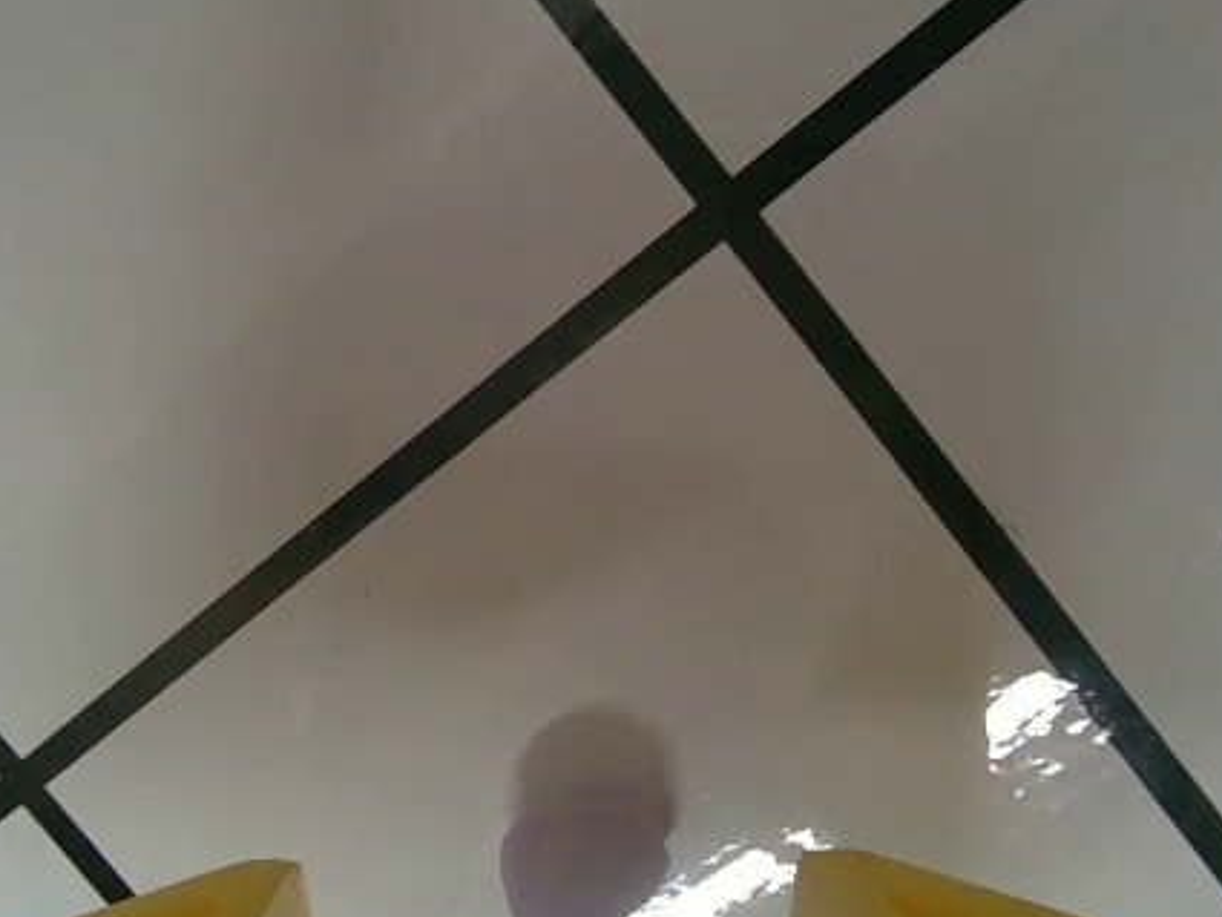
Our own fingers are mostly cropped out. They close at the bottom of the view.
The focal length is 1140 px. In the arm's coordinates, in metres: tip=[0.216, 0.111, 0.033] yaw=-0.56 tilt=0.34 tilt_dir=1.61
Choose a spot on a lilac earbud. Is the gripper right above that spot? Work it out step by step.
Lilac earbud: pixel (587, 858)
Spot straight below the gripper: (595, 784)
Error right in the picture ≈ -0.001 m
Error up in the picture ≈ -0.006 m
Picture right, in the arm's axes = (cos(yaw), sin(yaw)) = (cos(-0.56), sin(-0.56)) = (0.847, -0.531)
Picture up, in the arm's axes = (-sin(yaw), cos(yaw)) = (0.531, 0.847)
Move = error right × picture right + error up × picture up = -0.001 × (0.847, -0.531) + (-0.006) × (0.531, 0.847) = (-0.004, -0.005) m
Goal = tip + move = (0.216, 0.111) + (-0.004, -0.005) = (0.212, 0.106) m
Distance to move = √((-0.004)² + (-0.005)²) = 0.006 m
Lined up (within 0.02 m)? 0.006 < 0.02, so yes
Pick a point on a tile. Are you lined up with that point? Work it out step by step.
Tile: pixel (1131, 251)
Spot straight below the gripper: (595, 784)
Error right in the picture ≈ 0.048 m
Error up in the picture ≈ 0.054 m
Picture right, in the arm's axes = (cos(yaw), sin(yaw)) = (cos(-0.56), sin(-0.56)) = (0.847, -0.531)
Picture up, in the arm's axes = (-sin(yaw), cos(yaw)) = (0.531, 0.847)
Move = error right × picture right + error up × picture up = 0.048 × (0.847, -0.531) + 0.054 × (0.531, 0.847) = (0.069, 0.020) m
Goal = tip + move = (0.216, 0.111) + (0.069, 0.020) = (0.285, 0.131) m
Distance to move = √(0.069² + 0.020²) = 0.072 m
Lined up (within 0.02 m)? 0.072 ≥ 0.02, so no
